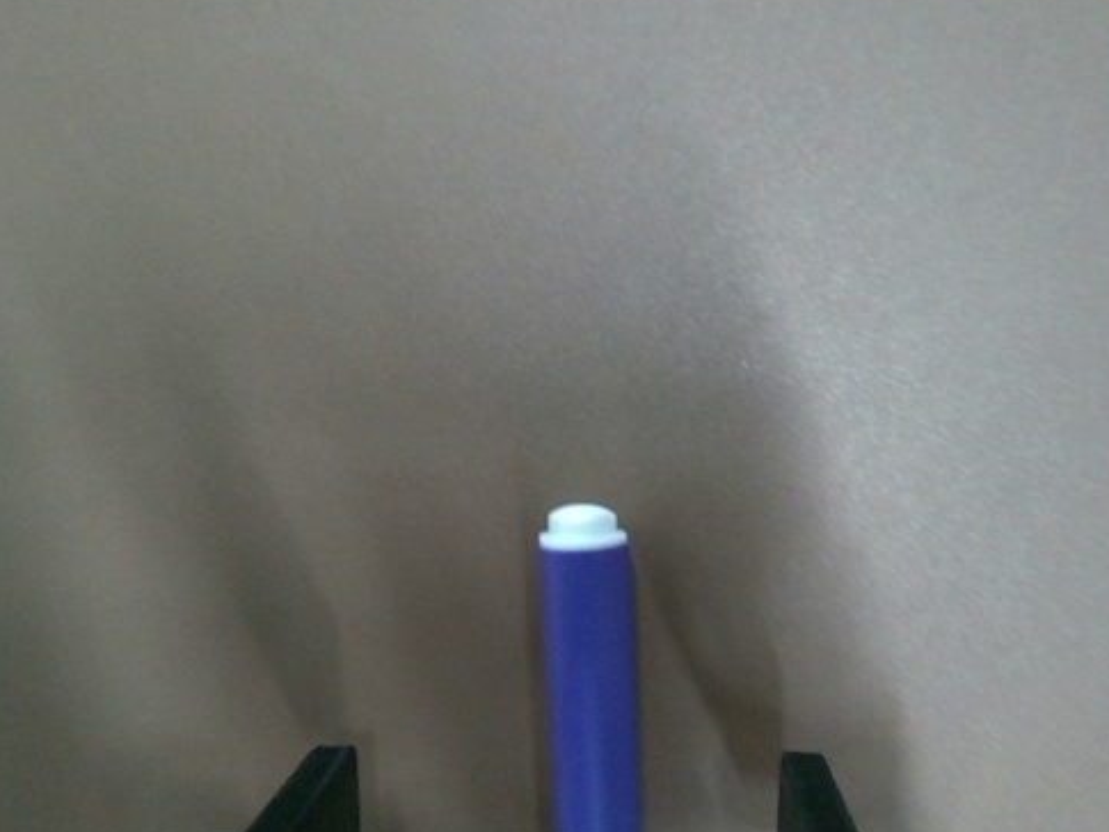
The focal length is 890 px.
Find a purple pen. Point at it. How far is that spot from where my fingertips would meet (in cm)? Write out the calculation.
Where the fingertips would meet: at (568, 786), depth ≈ 16.4 cm
Purple pen: at (591, 750), depth ≈ 15.2 cm
Ahead = object depth - fingertip depth = 15.2 - 16.4 = -1.2 cm
Right of the fingertips ≈ 0.5 cm
Down from the fingertips ≈ -1.1 cm
Distance = √(ahead² + right² + down²) = √((-1.2)² + 0.5² + (-1.1)²) = 1.7 cm
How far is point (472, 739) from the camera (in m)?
0.16
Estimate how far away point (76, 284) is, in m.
0.16
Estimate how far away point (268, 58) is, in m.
0.15
